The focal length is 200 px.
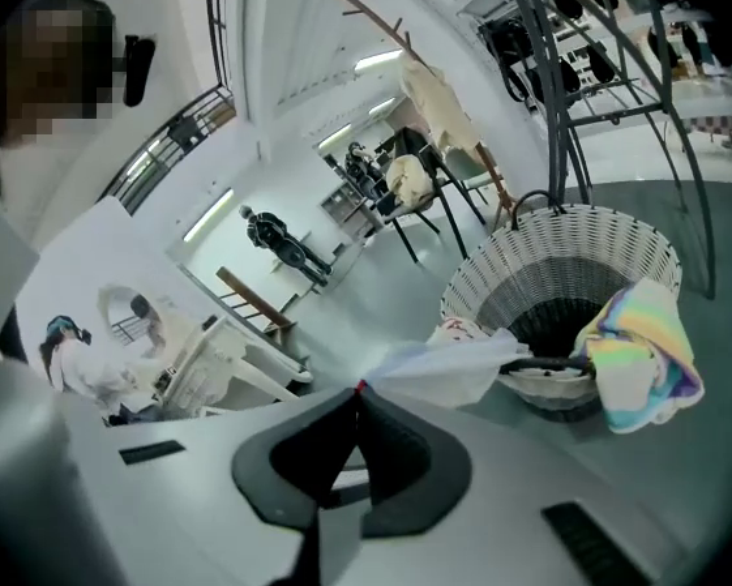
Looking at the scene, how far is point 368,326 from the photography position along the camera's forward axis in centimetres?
137.2

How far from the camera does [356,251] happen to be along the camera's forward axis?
3.221 meters

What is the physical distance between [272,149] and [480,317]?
4648 mm

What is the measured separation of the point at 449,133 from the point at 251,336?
161.1 cm

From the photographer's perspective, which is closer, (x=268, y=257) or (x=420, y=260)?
(x=420, y=260)

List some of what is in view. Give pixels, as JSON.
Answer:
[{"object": "garment", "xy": [454, 367]}, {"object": "basket", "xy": [559, 276]}]

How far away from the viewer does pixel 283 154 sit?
3506 millimetres

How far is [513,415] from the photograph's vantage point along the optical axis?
457 millimetres

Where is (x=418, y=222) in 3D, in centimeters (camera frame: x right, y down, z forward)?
(58.0, -78.0, 208.2)

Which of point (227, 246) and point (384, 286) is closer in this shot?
point (384, 286)

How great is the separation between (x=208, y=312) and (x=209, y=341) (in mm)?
445

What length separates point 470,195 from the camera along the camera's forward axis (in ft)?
5.121

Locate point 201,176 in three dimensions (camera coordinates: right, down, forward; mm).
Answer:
(-2543, -1800, 2243)

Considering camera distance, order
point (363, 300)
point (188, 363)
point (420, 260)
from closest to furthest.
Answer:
point (188, 363) → point (420, 260) → point (363, 300)

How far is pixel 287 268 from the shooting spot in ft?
11.516

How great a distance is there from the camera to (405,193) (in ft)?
3.173

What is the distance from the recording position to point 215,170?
2.411 metres

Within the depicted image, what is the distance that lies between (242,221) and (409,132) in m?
3.638
